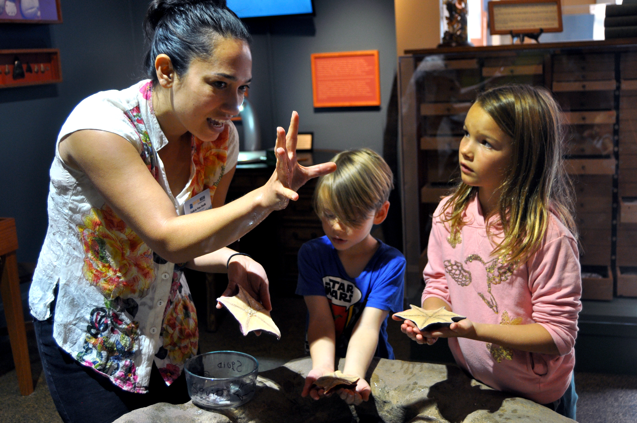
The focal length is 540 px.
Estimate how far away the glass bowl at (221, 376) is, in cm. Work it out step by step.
Opposite edges: (184, 371), (258, 371)
Physical size ≈ 16.5 cm
Size in the image = 258 - 184 = 74 px
Depth = focal length × physical size / size in the image = 540 × 16.5 / 74 = 120.4 cm
